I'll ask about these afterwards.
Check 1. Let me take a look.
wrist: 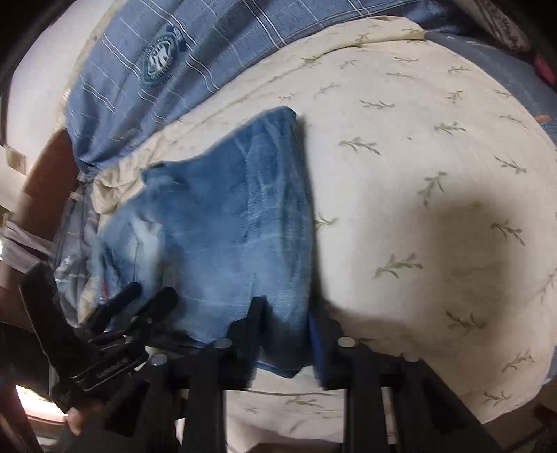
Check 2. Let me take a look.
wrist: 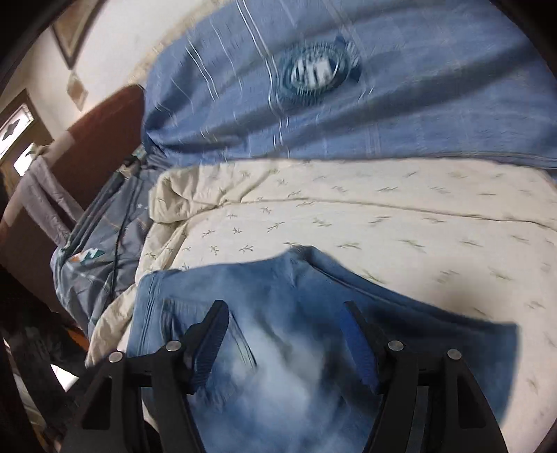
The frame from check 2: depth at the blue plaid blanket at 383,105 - 23 centimetres
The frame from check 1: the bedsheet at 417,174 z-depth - 10 centimetres
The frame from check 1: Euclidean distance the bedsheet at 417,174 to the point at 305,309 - 10 centimetres
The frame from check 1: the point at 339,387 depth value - 6 centimetres
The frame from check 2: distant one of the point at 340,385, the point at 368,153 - the point at 368,153
